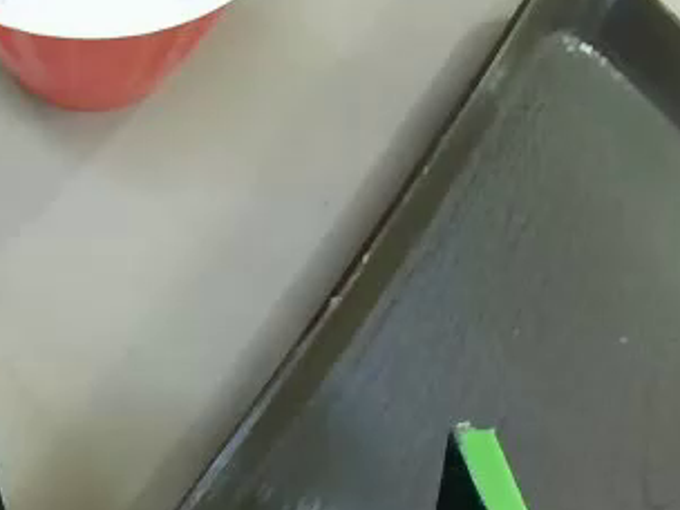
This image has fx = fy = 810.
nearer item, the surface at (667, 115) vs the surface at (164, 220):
The surface at (164, 220).
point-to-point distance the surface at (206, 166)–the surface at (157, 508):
110 mm.
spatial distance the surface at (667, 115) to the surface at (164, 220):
203 mm.
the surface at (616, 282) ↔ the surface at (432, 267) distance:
75 mm.
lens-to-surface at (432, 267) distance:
272 mm.
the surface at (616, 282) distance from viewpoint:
292 mm.
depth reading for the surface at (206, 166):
257 mm.
